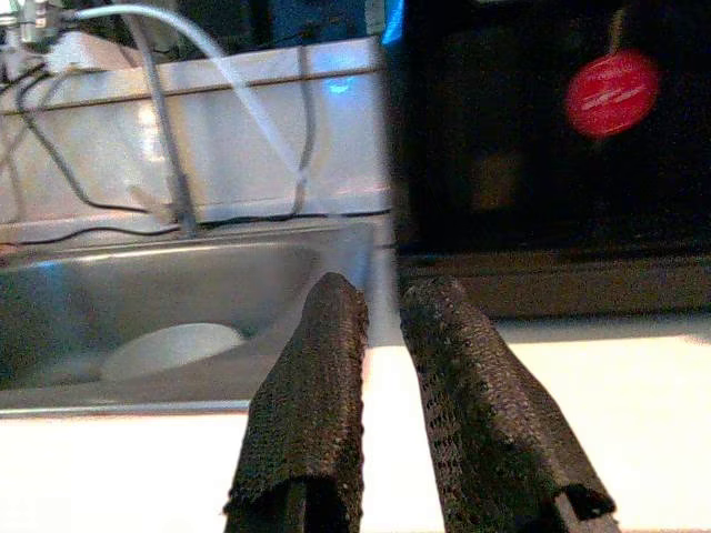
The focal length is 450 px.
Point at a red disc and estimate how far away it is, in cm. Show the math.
Position in the image: (612, 96)
Endpoints: (595, 59), (629, 128)
Size in the image = √((629 − 595)² + (128 − 59)²) = 77 px
Real size ≈ 5.3 cm
Distance = focal length × real size / size in the image = 450 × 5.3 / 77 = 31.0 cm
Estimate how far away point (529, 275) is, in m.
0.273
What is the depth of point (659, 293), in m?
0.267
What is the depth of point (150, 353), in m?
0.577
